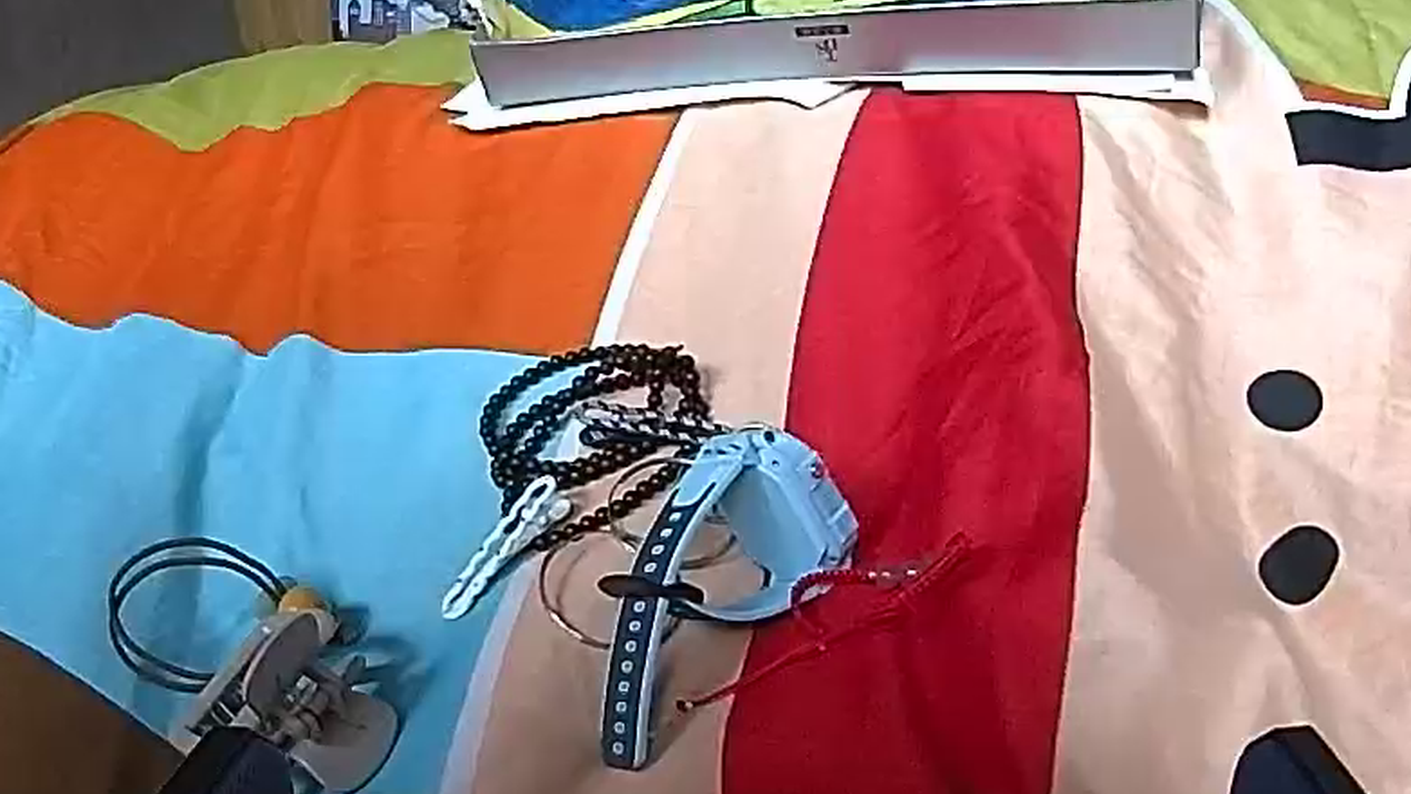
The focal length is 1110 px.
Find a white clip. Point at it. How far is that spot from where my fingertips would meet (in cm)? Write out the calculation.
Where the fingertips would meet: pixel (759, 724), depth ≈ 12.9 cm
White clip: pixel (538, 507), depth ≈ 36.8 cm
Ahead = object depth - fingertip depth = 36.8 - 12.9 = 23.9 cm
Right of the fingertips ≈ -7.2 cm
Down from the fingertips ≈ -0.6 cm
Distance = sqrt(ahead^2 + right^2 + down^2) = sqrt(23.9^2 + (-7.2)^2 + (-0.6)^2) = 25.0 cm
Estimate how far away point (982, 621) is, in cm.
29.7
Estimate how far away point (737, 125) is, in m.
0.490
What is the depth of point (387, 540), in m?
0.381
